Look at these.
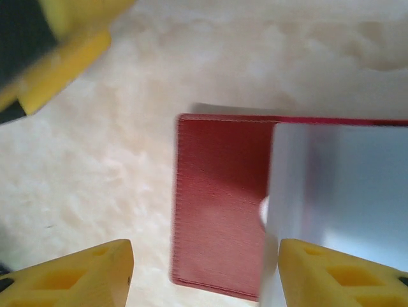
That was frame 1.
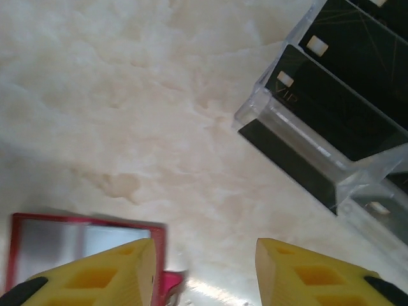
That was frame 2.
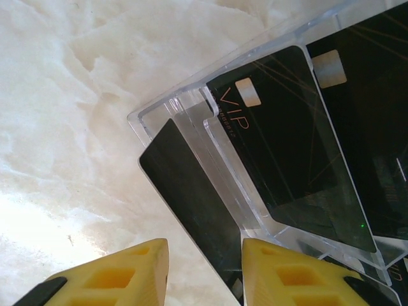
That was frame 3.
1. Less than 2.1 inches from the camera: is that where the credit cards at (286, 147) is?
no
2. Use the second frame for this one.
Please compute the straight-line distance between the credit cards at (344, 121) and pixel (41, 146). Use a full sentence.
The actual distance between the credit cards at (344, 121) and pixel (41, 146) is close to 11 inches.
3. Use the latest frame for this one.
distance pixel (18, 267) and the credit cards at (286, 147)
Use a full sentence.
In the real scene, pixel (18, 267) and the credit cards at (286, 147) are separated by 6 inches, point to point.
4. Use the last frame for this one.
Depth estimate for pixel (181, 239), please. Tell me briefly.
Pixel (181, 239) lies at roughly 6 inches from the camera.
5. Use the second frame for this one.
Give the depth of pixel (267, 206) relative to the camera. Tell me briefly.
In camera coordinates, pixel (267, 206) has a depth of 8 inches.
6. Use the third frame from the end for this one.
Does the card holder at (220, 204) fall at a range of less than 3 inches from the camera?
no
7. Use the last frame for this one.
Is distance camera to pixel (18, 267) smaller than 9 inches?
yes
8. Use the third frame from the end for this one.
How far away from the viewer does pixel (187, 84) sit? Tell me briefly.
The z-distance from the camera to pixel (187, 84) is 6 inches.
